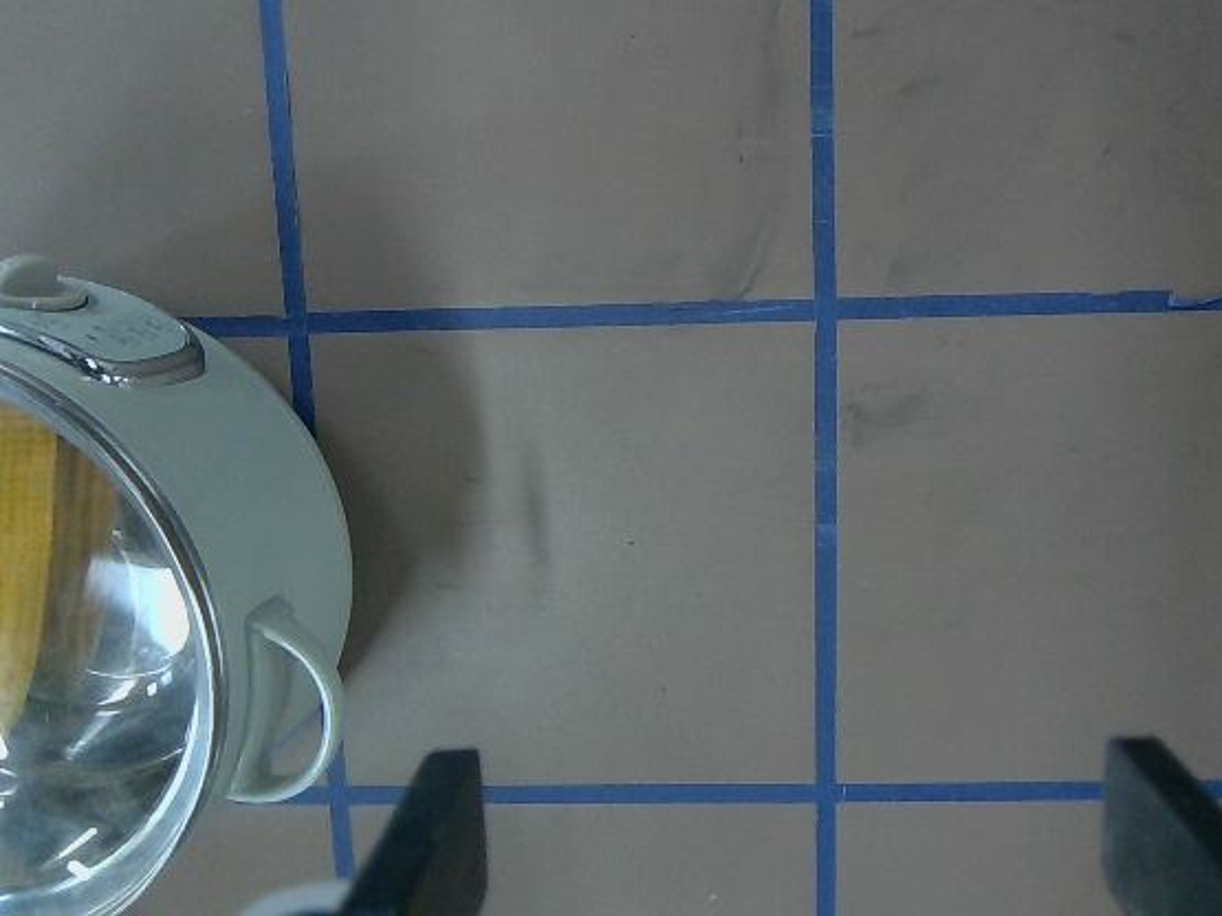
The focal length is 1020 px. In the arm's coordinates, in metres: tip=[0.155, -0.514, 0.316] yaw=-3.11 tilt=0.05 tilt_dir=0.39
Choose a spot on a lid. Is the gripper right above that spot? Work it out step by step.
Lid: at (104, 635)
Spot straight below the gripper: (768, 438)
Offset right in the image ≈ -0.293 m
Offset up in the image ≈ -0.078 m
Image right, in the arm's axes = (cos(yaw), sin(yaw)) = (cos(-3.11), sin(-3.11)) = (-1.000, -0.032)
Image up, in the arm's axes = (-sin(yaw), cos(yaw)) = (0.032, -1.000)
Move = offset right * image right + offset up * image up = -0.293 * (-1.000, -0.032) + (-0.078) * (0.032, -1.000) = (0.291, 0.087) m
Target = tip + move = (0.155, -0.514) + (0.291, 0.087) = (0.446, -0.427) m
Length of the move = sqrt(0.291^2 + 0.087^2) = 0.304 m
Lined up (within 0.02 m)? 0.304 >= 0.02, so no
